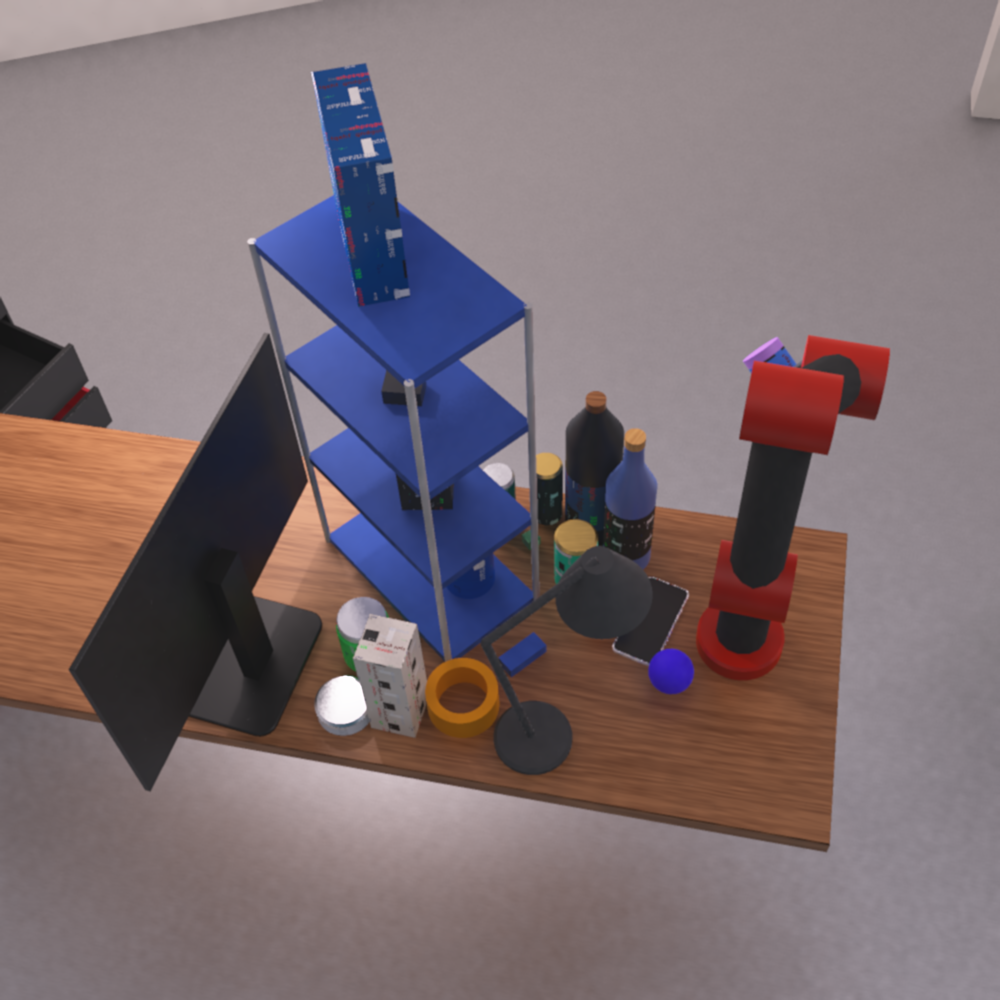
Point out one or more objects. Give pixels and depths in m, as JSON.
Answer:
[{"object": "monitor", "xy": [207, 590], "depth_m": 1.750}, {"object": "ball", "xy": [671, 671], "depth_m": 1.864}]

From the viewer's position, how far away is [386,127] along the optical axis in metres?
3.900

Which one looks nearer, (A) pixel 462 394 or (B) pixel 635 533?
(A) pixel 462 394

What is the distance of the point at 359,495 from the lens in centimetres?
186.9

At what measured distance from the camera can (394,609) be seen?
201.8 cm

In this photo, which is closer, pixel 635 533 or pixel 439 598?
pixel 439 598

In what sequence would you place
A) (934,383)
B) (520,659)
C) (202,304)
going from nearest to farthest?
(520,659) → (934,383) → (202,304)

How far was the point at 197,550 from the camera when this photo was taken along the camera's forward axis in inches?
66.57

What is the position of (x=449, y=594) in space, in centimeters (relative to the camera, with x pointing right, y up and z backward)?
(-7.9, -14.8, -201.3)

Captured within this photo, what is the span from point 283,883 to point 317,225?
57.24 inches

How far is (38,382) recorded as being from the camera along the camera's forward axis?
2815 millimetres

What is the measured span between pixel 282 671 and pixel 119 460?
534 millimetres

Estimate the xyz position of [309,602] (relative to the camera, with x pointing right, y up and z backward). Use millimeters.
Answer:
(-301, -162, -2031)

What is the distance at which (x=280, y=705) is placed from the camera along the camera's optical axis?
1.915 m

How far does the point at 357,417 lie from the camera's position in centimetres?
168.0

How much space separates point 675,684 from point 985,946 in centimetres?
101.8

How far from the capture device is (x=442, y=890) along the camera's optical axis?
2507mm

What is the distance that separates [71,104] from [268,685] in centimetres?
276.8
